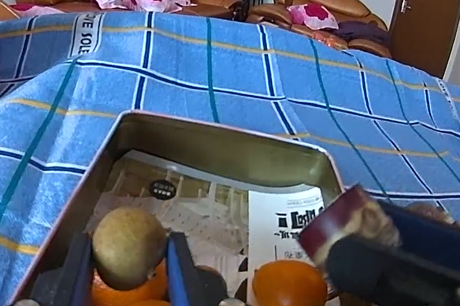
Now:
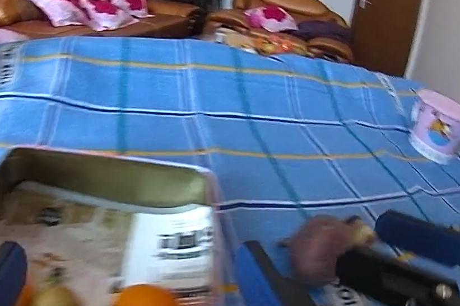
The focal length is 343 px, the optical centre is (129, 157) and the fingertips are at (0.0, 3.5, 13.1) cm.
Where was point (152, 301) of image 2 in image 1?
[294, 277]
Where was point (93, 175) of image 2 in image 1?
[204, 149]
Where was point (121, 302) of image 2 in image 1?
[258, 280]
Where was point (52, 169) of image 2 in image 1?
[161, 140]
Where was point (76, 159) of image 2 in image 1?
[192, 129]
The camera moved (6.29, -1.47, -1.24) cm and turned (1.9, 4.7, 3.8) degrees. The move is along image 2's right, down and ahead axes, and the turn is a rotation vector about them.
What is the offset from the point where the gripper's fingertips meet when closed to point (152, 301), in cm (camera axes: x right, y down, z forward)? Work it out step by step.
Match in image 1: (294, 277)
Lens distortion: too large to triangulate
Depth ≈ 16.0 cm
Right of the camera ≈ 1.2 cm
Down from the camera ≈ 7.2 cm
Offset = (right, down, depth) − fingertips = (1.2, 7.2, 16.0) − (0.0, 3.5, 13.1) = (1.2, 3.7, 2.9) cm
Between the fingers? no
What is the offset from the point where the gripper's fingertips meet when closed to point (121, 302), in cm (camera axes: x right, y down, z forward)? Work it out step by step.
Match in image 1: (258, 280)
Lens distortion: too large to triangulate
Depth ≈ 16.6 cm
Right of the camera ≈ -0.4 cm
Down from the camera ≈ 7.5 cm
Offset = (right, down, depth) − fingertips = (-0.4, 7.5, 16.6) − (0.0, 3.5, 13.1) = (-0.4, 4.0, 3.5) cm
Between the fingers? no
